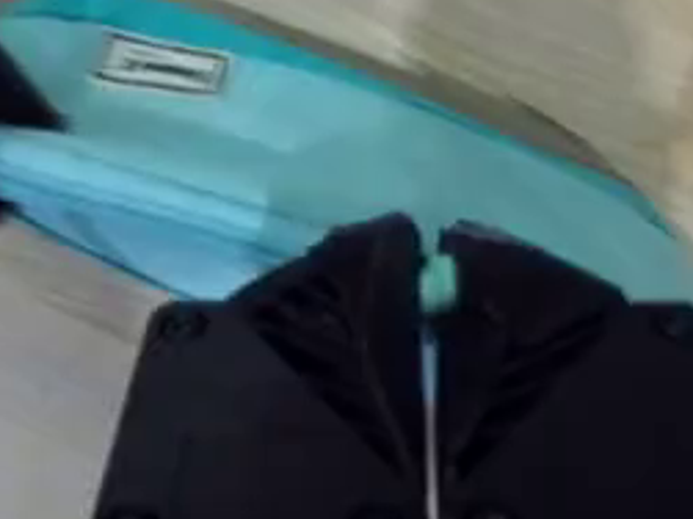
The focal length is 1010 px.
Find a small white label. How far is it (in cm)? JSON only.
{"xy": [155, 64], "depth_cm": 26.8}
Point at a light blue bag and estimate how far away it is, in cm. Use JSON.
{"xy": [241, 144], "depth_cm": 25.3}
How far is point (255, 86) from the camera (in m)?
0.272
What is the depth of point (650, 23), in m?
0.322
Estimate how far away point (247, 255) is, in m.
0.236
